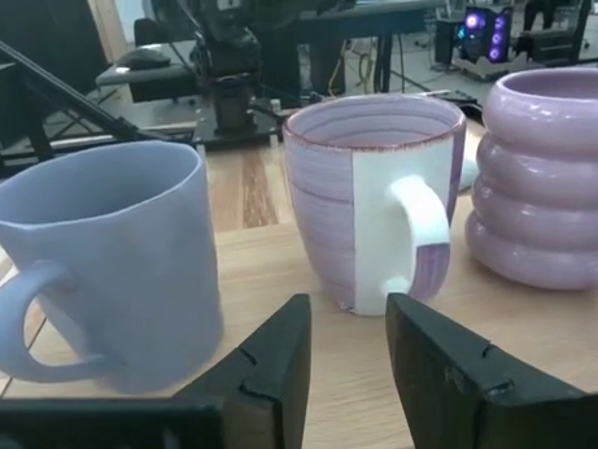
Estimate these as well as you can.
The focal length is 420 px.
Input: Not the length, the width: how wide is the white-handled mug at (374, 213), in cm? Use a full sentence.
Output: The width across the white-handled mug at (374, 213) works out to 8 centimeters.
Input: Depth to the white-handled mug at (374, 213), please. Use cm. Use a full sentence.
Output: The white-handled mug at (374, 213) sits 18 centimeters from the camera.
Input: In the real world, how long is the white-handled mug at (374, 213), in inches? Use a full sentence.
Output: Judging from the image, the white-handled mug at (374, 213) is about 5 inches long.
